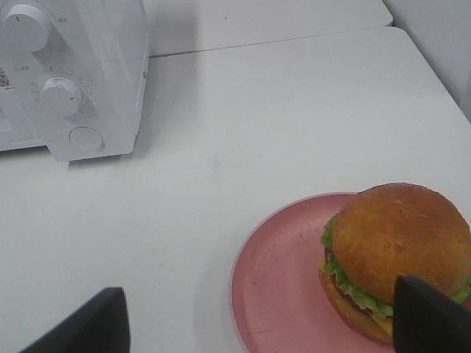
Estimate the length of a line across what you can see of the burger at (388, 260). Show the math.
True size ≈ 12.3 cm
Opposite edges: (326, 295), (464, 220)
Apparent size = √((464 − 326)² + (295 − 220)²) = 157 px
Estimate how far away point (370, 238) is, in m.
0.32
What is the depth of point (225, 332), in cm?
38.3
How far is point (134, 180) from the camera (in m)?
0.52
